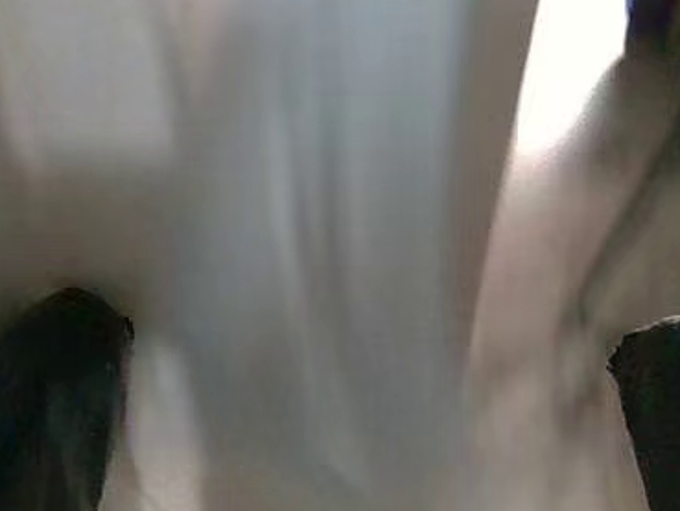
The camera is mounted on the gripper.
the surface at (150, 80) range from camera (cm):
8.7
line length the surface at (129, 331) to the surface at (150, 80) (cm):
2.9
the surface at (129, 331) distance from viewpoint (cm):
8.0
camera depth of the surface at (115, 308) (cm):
8.3
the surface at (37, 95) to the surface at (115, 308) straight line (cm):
2.5
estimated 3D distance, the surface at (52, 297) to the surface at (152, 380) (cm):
2.8
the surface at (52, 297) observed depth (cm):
7.5
